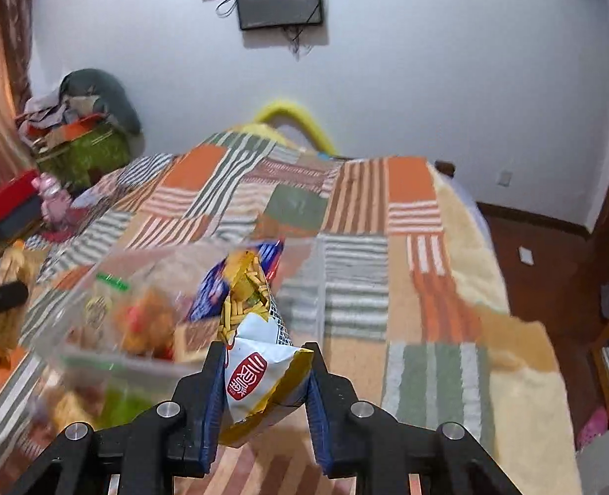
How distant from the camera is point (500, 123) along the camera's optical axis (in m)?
1.30

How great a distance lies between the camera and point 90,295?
0.820 feet

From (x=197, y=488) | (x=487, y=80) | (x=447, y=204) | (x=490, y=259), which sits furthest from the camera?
(x=487, y=80)

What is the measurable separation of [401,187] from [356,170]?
127 millimetres

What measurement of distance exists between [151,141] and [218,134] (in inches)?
43.12

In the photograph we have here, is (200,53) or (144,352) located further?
(200,53)

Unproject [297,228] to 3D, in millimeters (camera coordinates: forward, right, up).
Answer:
(549, -12, 35)

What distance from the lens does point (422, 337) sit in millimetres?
260

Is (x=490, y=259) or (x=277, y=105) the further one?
(x=277, y=105)

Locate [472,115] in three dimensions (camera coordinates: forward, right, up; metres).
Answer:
(1.315, 0.894, 0.698)

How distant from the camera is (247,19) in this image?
1.13 metres

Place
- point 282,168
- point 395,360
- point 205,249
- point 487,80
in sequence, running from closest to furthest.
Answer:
point 395,360 → point 205,249 → point 282,168 → point 487,80

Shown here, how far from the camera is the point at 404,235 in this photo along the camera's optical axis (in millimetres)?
512

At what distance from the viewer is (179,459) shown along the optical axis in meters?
0.05

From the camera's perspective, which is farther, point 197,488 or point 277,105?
point 277,105

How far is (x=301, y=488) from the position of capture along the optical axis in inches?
6.22

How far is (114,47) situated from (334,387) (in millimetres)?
2009

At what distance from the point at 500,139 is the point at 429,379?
1.66m

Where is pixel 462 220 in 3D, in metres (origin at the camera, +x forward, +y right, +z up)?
(0.510, 0.294, 0.056)

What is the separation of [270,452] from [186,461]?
0.16 m

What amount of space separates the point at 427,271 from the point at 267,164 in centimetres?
47.6

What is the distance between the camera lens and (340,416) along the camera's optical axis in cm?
7.3

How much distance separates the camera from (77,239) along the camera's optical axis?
20.76 inches
